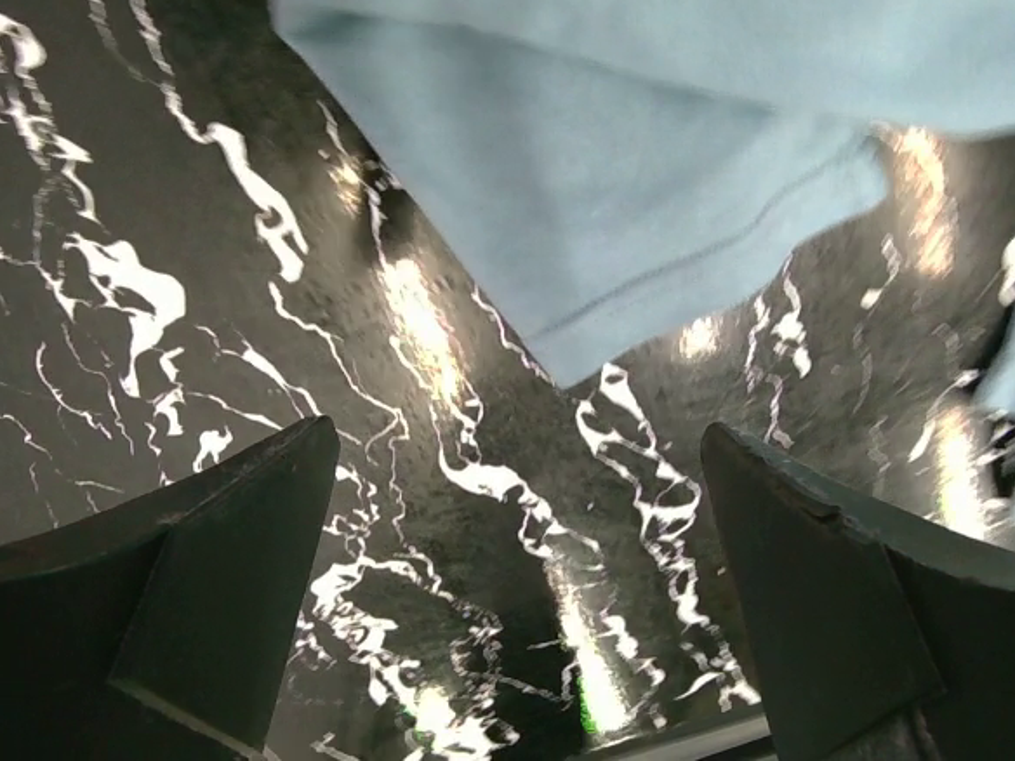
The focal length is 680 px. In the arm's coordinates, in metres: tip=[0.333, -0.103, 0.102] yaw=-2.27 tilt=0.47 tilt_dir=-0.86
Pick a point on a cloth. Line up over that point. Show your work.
Cloth: pixel (623, 113)
Where the gripper would land: (500, 305)
Gap right in the picture ~ 0.037 m
Gap up in the picture ~ 0.063 m
Picture right, in the arm's axes = (cos(yaw), sin(yaw)) = (cos(-2.27), sin(-2.27)) = (-0.644, -0.765)
Picture up, in the arm's axes = (-sin(yaw), cos(yaw)) = (0.765, -0.644)
Move = gap right * picture right + gap up * picture up = 0.037 * (-0.644, -0.765) + 0.063 * (0.765, -0.644) = (0.024, -0.069) m
Target = tip + move = (0.333, -0.103) + (0.024, -0.069) = (0.357, -0.172) m
Distance to move = sqrt(0.024**2 + (-0.069)**2) = 0.073 m
Lined up already (within 0.02 m)? 0.073 >= 0.02, so no
